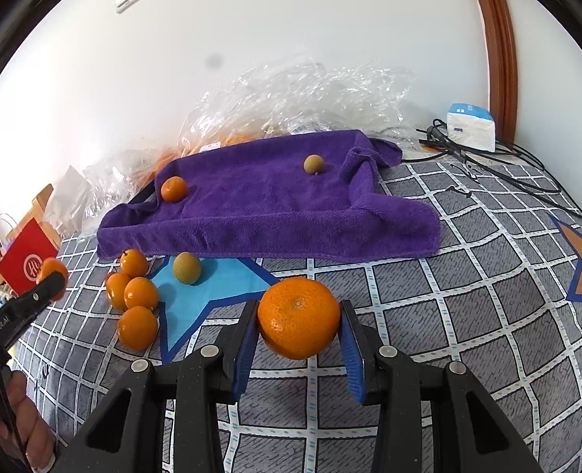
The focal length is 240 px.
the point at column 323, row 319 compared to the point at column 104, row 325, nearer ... The point at column 323, row 319
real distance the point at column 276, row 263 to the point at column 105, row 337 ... 18 cm
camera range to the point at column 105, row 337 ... 16 cm
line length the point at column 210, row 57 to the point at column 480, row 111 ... 54 cm
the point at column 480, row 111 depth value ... 28 cm
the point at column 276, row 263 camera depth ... 19 cm
